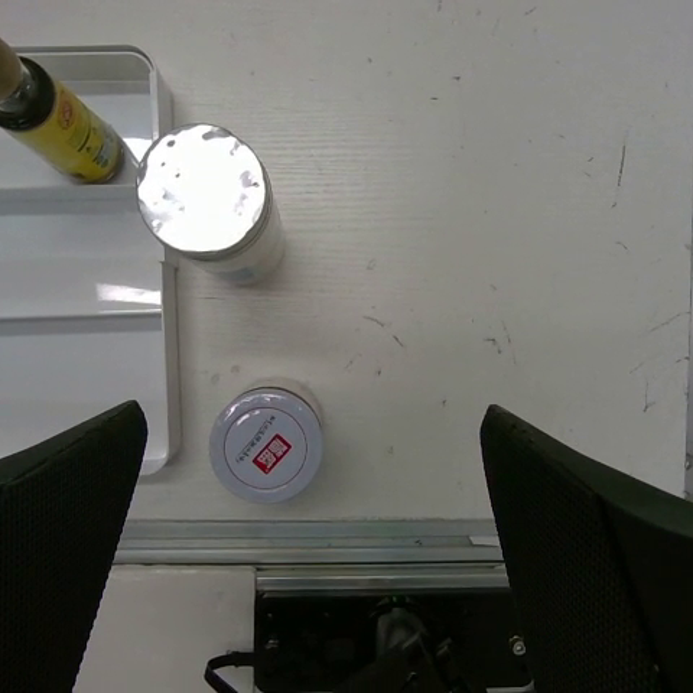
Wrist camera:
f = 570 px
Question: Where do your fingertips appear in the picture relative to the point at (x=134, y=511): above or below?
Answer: In the picture, the fingertips are above the point at (x=134, y=511).

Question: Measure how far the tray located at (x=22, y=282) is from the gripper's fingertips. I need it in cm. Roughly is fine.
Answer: It's 32 cm.

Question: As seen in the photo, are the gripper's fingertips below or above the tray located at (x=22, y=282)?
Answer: The gripper's fingertips appear below the tray located at (x=22, y=282) in the photo.

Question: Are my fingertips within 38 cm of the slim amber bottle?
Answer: yes

